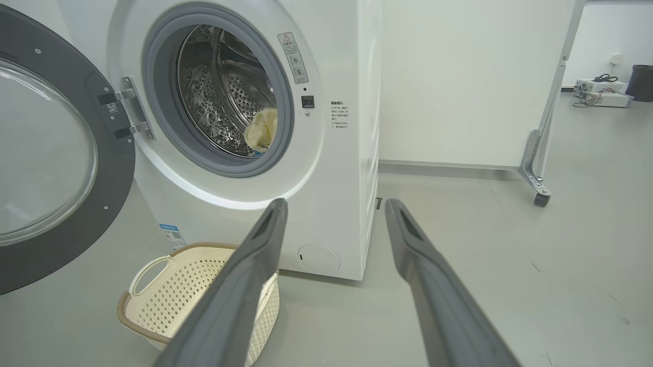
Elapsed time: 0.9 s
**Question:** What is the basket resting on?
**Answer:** A smooth grey floor.

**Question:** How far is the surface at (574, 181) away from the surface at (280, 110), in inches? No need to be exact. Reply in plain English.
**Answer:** Just about 48 inches.

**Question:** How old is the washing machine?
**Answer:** Can't tell from the photo.

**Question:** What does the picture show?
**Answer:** A gripper faces an open white front-loading washing machine with a pale cloth inside and a cream basket on the floor in front of it.

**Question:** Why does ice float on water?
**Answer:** Ice is less dense than liquid water.

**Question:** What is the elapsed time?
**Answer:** 0.9 s

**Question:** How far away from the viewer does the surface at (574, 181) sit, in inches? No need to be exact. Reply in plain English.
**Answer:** 39 inches.

